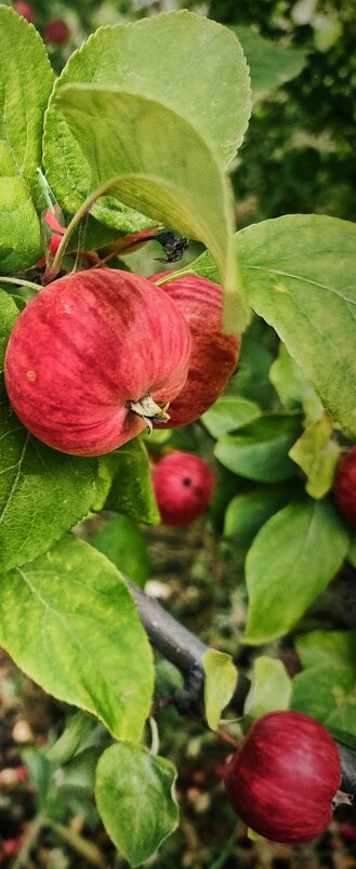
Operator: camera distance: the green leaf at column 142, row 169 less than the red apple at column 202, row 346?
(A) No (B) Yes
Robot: B
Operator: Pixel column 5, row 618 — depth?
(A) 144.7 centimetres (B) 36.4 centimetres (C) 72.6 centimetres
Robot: B
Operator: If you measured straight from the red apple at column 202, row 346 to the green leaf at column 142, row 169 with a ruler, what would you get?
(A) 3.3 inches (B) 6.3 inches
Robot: A
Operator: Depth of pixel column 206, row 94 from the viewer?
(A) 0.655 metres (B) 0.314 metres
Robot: B
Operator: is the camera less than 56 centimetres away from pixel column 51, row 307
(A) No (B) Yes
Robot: B
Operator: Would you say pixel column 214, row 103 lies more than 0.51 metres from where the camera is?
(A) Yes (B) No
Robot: B
